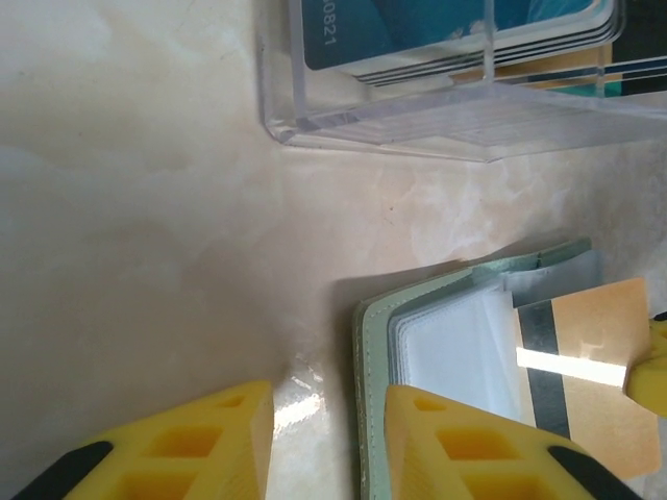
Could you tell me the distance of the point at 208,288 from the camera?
0.290 ft

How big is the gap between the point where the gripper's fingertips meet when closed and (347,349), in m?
0.02

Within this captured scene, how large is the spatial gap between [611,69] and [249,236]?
93 mm

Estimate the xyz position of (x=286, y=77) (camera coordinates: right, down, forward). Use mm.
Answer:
(-10, -42, 98)

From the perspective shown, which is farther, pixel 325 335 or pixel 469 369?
pixel 469 369

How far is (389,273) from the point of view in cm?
12.2

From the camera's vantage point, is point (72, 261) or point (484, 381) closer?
point (72, 261)

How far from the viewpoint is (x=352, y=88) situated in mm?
111

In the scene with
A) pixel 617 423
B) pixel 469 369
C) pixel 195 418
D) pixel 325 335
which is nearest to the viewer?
pixel 195 418

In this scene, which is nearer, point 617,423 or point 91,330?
point 91,330

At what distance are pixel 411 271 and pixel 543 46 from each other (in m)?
0.07

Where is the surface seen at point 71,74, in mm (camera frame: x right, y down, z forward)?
(-45, -31, 71)

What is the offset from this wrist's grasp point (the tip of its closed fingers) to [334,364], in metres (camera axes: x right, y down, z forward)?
(0.001, -0.004, 0.017)

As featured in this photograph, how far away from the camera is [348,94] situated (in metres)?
0.11

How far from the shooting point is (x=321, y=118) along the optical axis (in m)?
0.09

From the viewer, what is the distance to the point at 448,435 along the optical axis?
0.07 m

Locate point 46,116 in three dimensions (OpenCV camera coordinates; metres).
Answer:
(-0.048, -0.023, 0.069)

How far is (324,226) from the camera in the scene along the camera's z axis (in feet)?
0.35

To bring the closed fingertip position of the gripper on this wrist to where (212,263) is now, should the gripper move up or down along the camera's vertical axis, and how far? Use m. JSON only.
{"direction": "up", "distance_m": 0.032}

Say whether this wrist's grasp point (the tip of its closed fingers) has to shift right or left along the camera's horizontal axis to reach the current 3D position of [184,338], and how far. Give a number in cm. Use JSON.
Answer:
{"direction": "left", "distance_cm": 3.0}

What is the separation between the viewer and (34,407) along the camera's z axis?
7.0 centimetres

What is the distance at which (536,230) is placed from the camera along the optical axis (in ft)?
0.59

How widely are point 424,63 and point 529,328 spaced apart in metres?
0.11

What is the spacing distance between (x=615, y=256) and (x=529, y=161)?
4.66 inches

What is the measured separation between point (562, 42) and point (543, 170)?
112mm

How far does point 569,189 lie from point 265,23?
17.1 centimetres

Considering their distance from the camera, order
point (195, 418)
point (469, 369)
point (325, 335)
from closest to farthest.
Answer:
1. point (195, 418)
2. point (325, 335)
3. point (469, 369)
